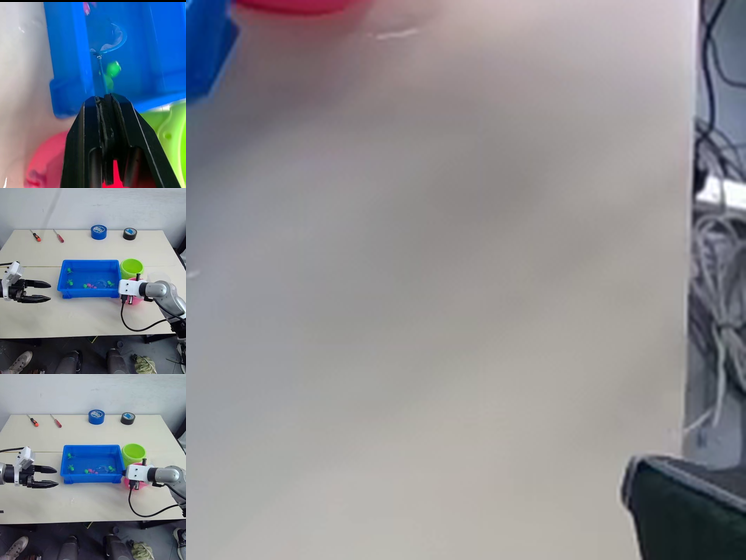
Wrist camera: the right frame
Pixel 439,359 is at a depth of 320mm.
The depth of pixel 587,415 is 326mm.
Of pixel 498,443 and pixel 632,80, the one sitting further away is pixel 632,80.
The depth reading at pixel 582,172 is 400mm.
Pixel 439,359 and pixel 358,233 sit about 50mm from each other.
